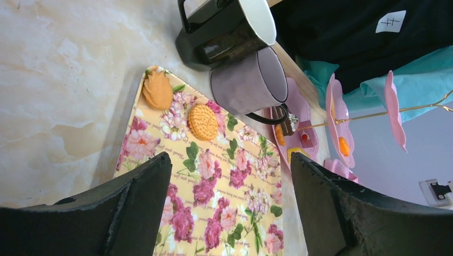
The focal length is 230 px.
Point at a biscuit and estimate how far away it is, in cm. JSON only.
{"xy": [203, 125], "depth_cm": 29.0}
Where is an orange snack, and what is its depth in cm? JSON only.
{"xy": [345, 149], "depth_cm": 45.8}
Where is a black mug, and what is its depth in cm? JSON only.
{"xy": [228, 29], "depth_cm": 24.7}
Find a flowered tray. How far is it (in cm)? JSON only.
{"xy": [222, 218], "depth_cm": 29.1}
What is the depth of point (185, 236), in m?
0.241
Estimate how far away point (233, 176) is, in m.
0.329
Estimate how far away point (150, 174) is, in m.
0.112
